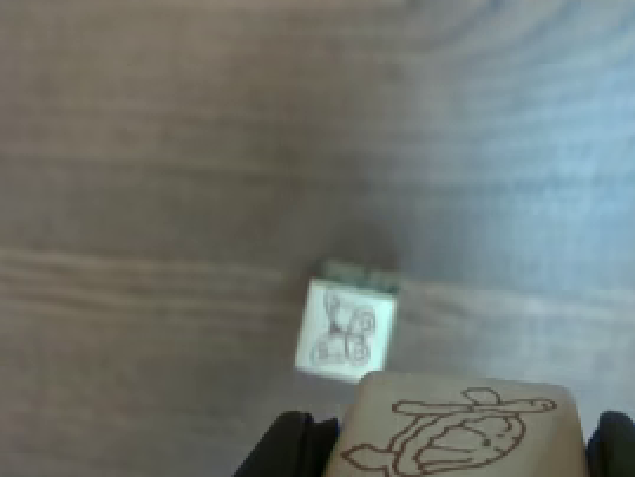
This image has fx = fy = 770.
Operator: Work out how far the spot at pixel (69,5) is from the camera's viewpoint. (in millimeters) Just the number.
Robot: 330
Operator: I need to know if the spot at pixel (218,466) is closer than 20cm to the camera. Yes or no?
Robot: No.
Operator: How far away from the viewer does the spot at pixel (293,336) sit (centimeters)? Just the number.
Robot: 32.8
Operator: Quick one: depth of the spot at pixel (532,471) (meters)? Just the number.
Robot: 0.082
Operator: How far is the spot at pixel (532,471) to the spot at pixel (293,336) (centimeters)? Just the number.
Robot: 24.8
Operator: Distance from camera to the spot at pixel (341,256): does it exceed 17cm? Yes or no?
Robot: Yes.
